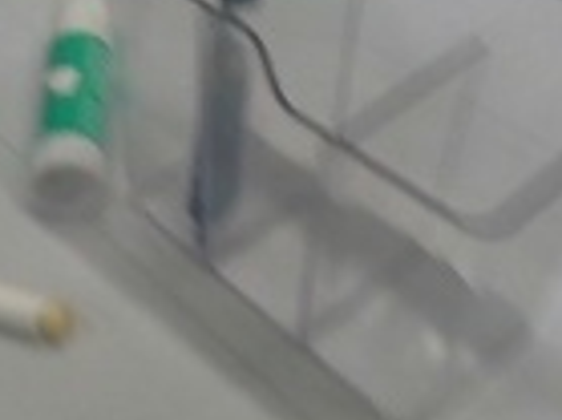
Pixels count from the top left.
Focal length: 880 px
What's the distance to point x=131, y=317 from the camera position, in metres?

0.271

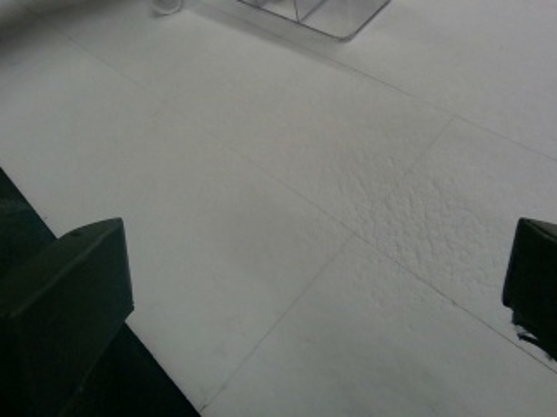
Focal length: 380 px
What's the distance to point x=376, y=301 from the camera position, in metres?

0.172

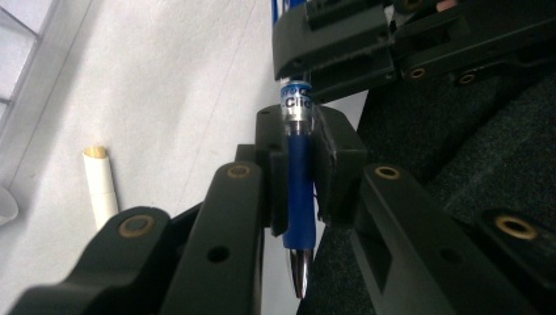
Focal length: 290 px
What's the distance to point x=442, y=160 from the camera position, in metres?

0.234

